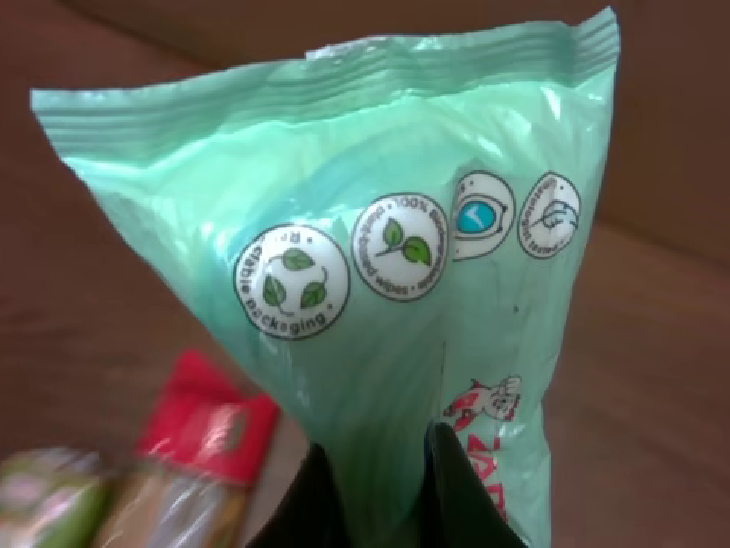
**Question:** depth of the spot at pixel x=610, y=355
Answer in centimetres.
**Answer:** It's roughly 36.8 centimetres from the lens.

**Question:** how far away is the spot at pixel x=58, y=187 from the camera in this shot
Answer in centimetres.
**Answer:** It's 41.1 centimetres away.

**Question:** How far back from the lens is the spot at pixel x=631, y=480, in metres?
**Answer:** 0.337 metres, roughly.

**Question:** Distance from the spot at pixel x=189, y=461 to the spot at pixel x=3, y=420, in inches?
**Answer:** Roughly 5.9 inches.

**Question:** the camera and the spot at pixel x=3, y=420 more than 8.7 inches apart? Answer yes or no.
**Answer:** Yes.

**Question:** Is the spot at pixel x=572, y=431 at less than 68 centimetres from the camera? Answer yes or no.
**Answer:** Yes.

